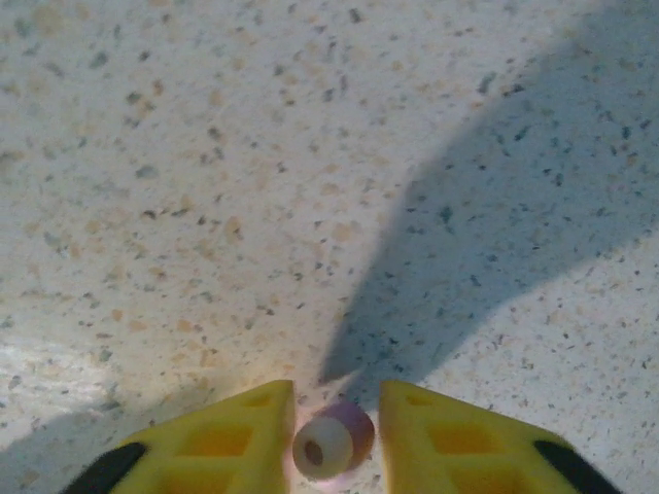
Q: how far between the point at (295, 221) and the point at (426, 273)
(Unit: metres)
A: 0.037 metres
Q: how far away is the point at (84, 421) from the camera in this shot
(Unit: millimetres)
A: 85 millimetres
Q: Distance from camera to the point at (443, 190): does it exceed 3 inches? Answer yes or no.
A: yes
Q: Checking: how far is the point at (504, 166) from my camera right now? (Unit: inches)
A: 4.0 inches
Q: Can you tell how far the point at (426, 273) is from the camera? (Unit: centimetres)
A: 10.2 centimetres
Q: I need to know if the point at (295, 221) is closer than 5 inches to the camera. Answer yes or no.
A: yes
